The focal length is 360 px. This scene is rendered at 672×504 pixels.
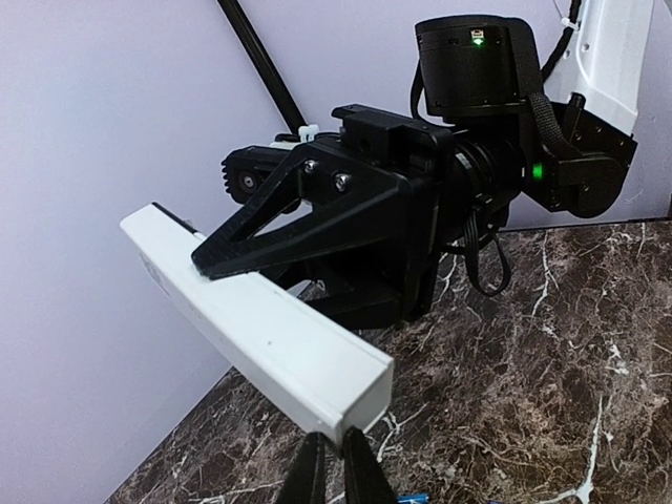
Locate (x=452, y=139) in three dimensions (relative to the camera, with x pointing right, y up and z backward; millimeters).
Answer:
(49, 45, -130)

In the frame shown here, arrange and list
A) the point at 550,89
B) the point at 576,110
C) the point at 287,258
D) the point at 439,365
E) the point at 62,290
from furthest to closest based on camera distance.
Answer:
1. the point at 62,290
2. the point at 439,365
3. the point at 550,89
4. the point at 576,110
5. the point at 287,258

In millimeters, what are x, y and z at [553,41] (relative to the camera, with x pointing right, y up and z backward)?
(343, 321, -405)

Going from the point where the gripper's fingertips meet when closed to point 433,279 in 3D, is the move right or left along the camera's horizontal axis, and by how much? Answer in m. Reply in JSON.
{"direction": "right", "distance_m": 0.049}

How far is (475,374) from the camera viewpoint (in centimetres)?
38.1

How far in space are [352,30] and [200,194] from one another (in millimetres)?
433

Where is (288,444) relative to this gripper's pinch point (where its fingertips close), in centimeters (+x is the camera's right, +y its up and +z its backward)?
(-5.3, -19.4, -33.0)

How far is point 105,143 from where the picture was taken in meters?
0.529

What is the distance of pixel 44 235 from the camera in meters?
0.456

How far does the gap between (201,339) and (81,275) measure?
25.1 cm

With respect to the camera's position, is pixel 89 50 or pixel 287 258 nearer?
pixel 287 258

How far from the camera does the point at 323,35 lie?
0.643m

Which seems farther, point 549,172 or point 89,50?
point 89,50

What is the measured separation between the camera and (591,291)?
0.375 m

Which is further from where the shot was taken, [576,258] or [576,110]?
[576,258]

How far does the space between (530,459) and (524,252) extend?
0.341 metres

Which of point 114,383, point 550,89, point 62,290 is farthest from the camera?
point 114,383

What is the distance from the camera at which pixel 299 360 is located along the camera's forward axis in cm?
9.1

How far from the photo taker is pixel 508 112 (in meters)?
0.172

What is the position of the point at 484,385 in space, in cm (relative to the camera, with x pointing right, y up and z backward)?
(17.6, -14.8, -36.0)

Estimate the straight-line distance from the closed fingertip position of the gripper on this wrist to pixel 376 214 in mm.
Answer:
77

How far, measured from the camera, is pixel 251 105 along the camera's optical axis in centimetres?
74.4

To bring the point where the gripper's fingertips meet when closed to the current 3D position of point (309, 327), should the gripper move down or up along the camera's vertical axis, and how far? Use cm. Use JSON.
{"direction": "up", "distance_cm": 3.4}

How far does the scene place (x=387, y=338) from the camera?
51.4 cm

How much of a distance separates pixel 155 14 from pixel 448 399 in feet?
2.799

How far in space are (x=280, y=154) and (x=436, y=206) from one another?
0.102 meters

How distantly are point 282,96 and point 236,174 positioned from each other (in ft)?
2.128
